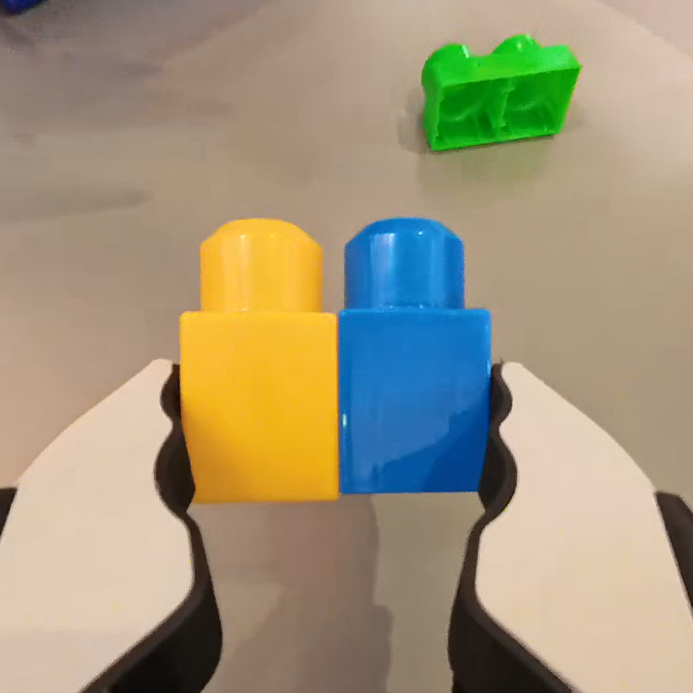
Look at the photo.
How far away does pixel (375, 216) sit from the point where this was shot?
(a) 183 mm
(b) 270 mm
(b)
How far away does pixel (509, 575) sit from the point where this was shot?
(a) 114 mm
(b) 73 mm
(b)
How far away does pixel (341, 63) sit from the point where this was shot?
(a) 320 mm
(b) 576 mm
(a)
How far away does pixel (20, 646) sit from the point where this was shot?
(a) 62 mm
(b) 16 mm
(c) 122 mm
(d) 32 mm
(a)
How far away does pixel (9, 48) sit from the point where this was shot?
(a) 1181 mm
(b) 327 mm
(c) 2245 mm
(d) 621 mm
(b)
